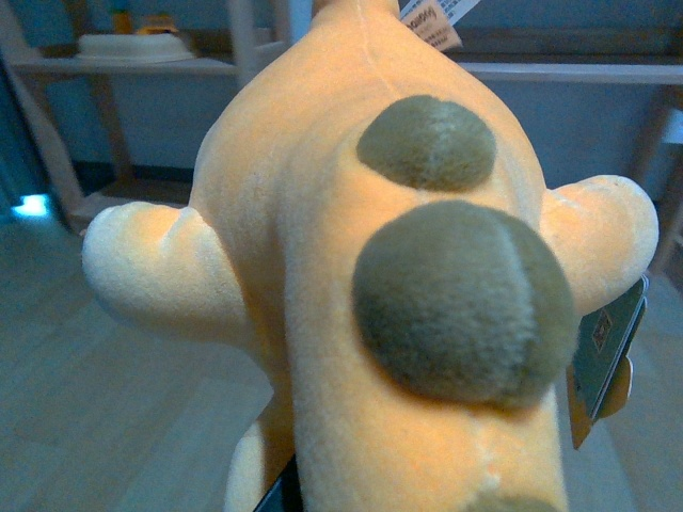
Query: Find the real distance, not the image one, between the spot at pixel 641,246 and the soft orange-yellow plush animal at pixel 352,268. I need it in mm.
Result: My estimate is 110 millimeters.
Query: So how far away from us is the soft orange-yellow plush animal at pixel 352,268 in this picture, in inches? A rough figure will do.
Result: 2 inches from the camera.
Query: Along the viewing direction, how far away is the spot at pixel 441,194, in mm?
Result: Close to 56 millimeters.
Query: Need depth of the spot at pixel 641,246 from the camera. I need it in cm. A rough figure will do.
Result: It's 12 centimeters away.
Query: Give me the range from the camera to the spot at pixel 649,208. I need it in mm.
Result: Close to 128 millimeters.
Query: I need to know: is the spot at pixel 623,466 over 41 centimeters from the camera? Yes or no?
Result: Yes
